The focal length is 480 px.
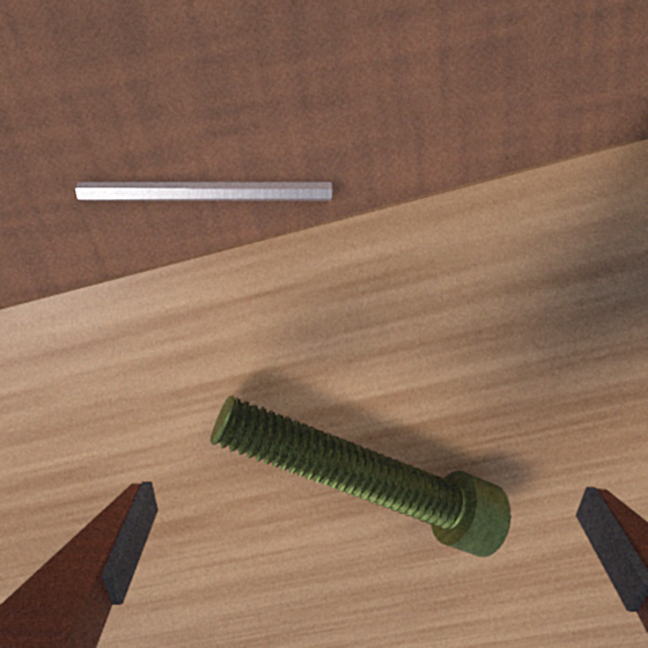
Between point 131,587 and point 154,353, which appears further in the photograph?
point 131,587

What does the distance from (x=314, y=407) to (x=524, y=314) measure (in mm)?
71

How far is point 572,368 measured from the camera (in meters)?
0.152

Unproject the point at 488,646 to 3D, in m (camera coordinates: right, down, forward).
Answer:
(0.079, 0.154, 0.231)

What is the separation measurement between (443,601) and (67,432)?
170mm

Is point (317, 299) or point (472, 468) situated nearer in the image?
point (317, 299)

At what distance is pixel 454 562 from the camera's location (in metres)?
0.199

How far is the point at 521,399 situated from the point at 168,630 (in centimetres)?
18.5

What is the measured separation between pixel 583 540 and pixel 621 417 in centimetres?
6.4

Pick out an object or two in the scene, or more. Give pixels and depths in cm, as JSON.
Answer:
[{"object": "bolt", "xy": [370, 476], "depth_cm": 14.8}]

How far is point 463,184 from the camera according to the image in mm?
126

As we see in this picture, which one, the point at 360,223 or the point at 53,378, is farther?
the point at 53,378

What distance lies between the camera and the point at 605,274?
13.7 centimetres

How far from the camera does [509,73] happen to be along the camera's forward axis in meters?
0.114

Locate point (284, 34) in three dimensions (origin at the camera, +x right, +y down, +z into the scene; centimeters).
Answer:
(-0.9, -6.5, 10.9)

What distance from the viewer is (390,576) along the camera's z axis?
0.203m

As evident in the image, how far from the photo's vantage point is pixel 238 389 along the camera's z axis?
0.153 metres

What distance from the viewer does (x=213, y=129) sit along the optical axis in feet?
0.387
